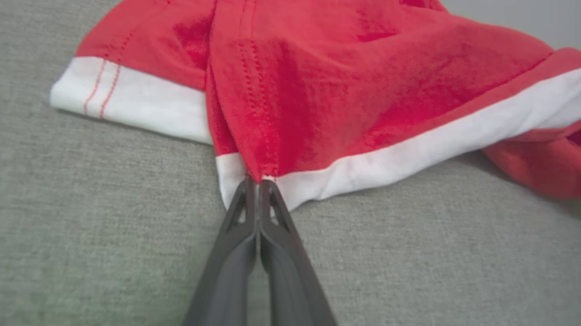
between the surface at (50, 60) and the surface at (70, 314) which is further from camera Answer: The surface at (50, 60).
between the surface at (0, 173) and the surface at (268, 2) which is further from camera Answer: The surface at (268, 2).
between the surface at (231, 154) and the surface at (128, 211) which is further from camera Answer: The surface at (231, 154).
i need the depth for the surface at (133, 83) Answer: About 104 millimetres.
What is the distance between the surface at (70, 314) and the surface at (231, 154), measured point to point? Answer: About 70 millimetres.
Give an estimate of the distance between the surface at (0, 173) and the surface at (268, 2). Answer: About 131 millimetres.
